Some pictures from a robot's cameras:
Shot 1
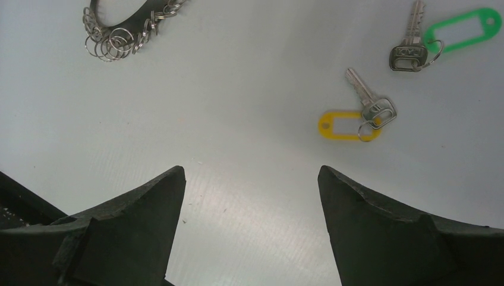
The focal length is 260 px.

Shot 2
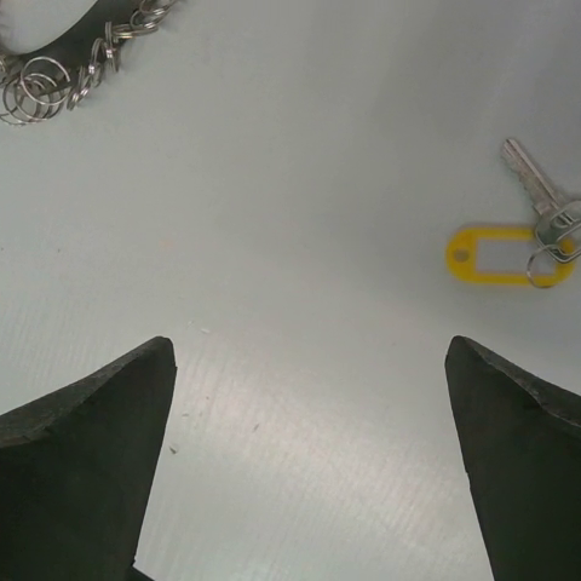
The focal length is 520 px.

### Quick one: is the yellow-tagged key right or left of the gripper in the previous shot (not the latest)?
Right

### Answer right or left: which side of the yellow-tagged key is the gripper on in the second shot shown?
Left

